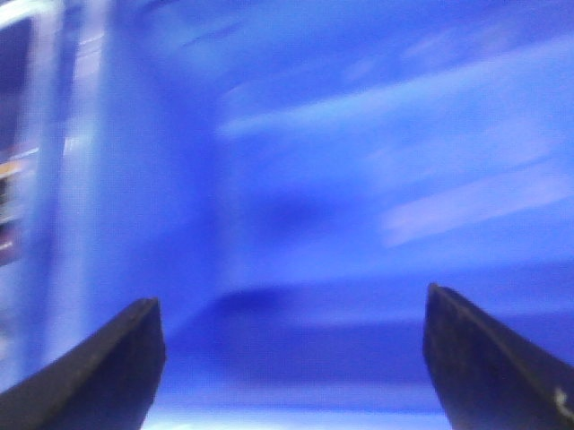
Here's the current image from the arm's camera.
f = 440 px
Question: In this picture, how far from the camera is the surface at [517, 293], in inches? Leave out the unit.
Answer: 12.2

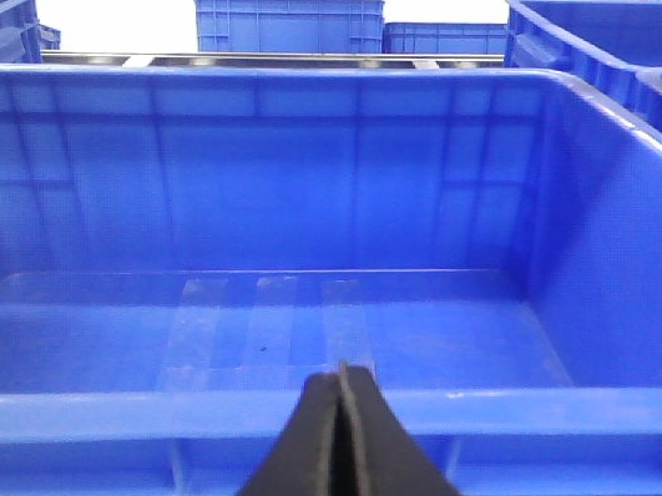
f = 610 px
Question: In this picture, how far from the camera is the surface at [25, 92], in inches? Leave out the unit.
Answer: 15.6

